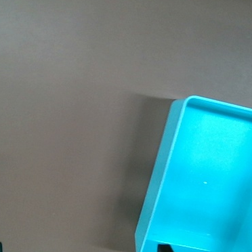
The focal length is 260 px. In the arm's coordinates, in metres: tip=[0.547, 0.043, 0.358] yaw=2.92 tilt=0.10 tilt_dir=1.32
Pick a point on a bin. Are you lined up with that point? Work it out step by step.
Bin: pixel (157, 186)
Where the gripper would land: (92, 144)
Offset right in the image ≈ 0.112 m
Offset up in the image ≈ -0.060 m
Image right, in the arm's axes = (cos(yaw), sin(yaw)) = (cos(2.92), sin(2.92)) = (-0.976, 0.220)
Image up, in the arm's axes = (-sin(yaw), cos(yaw)) = (-0.220, -0.976)
Move = offset right * image right + offset up * image up = 0.112 * (-0.976, 0.220) + (-0.060) * (-0.220, -0.976) = (-0.096, 0.083) m
New position = tip + move = (0.547, 0.043) + (-0.096, 0.083) = (0.451, 0.126) m
Length of the move = sqrt((-0.096)^2 + 0.083^2) = 0.127 m
Lined up (within 0.02 m)? 0.127 >= 0.02, so no
